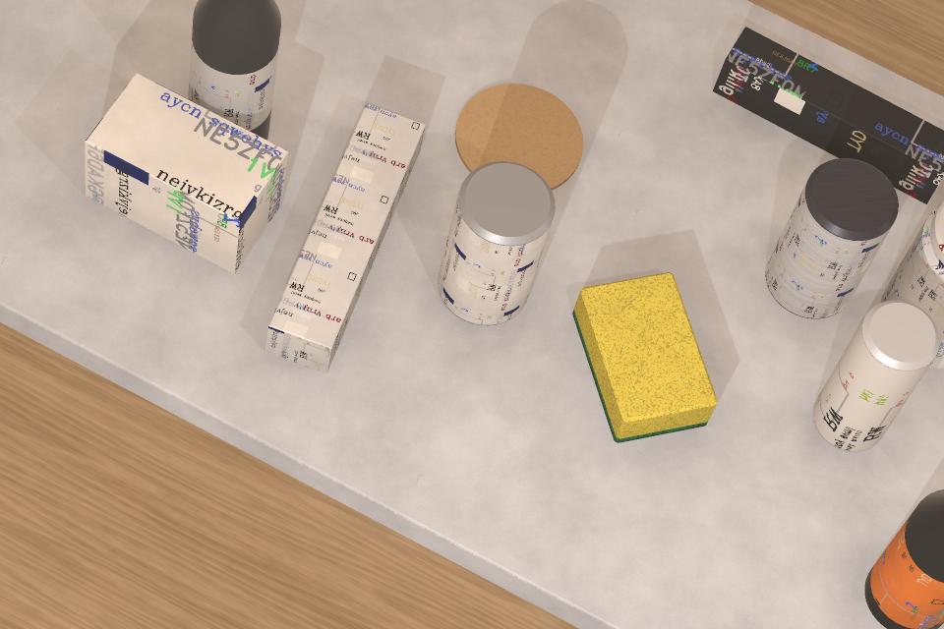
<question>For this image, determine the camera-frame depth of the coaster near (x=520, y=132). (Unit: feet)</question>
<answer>about 5.9 ft</answer>
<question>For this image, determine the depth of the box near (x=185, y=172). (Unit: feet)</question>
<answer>about 5.4 ft</answer>
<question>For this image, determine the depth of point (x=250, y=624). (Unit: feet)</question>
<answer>about 8.0 ft</answer>
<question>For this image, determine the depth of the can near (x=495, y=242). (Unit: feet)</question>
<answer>about 5.3 ft</answer>
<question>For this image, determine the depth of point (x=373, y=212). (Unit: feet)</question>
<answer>about 5.6 ft</answer>
